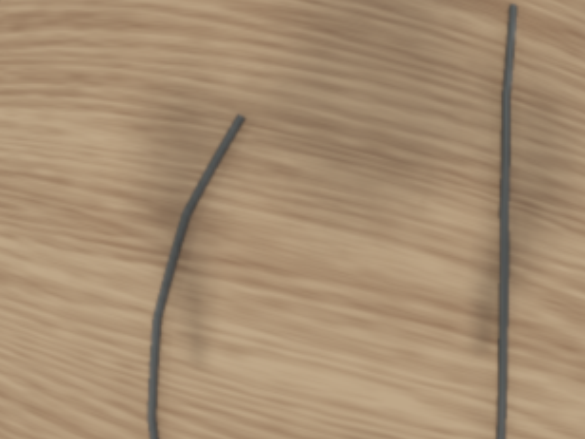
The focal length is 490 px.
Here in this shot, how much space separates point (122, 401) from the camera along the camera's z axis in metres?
0.169

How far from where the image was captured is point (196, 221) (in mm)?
178

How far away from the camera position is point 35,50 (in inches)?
7.96

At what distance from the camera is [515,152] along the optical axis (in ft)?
0.564

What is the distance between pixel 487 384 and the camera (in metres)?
0.157

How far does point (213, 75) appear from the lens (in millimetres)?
189

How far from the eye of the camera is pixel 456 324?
16.3 cm
